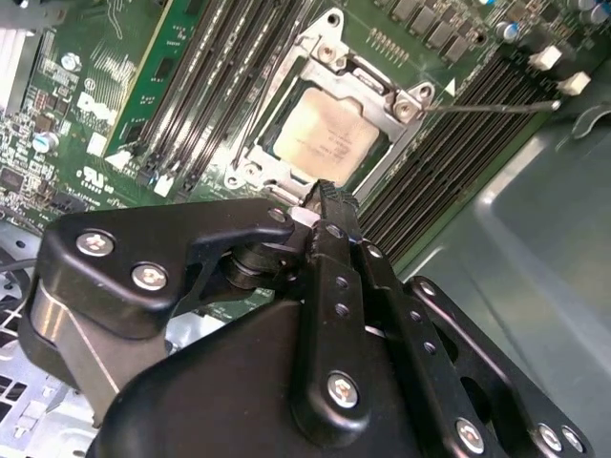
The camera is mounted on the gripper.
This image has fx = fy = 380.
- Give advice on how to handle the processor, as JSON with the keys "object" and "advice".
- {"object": "processor", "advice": "Hold it by its edges, avoid touching the contacts underneath, and guard against static discharge."}
- I want to know how far the spot at (155,243) is from the camera. Tell me briefly.
- About 7.7 cm from the camera.
- Guess how far the spot at (476,340) is from the lens. Tell me briefly.
- Approximately 10.5 cm.
- depth from camera for the point at (368,78)
Tell me briefly.
- 17.8 cm or so.
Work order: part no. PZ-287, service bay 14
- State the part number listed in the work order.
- PZ-287
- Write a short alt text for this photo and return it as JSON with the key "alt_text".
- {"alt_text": "A black robotic gripper reaching toward a processor socket on a green circuit board"}
- does the thin locking lever at (496,107) exceed 9.7 cm in distance from the camera
Answer yes or no.
- Yes
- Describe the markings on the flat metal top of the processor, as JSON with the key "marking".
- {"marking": "faint lines of small printed text"}
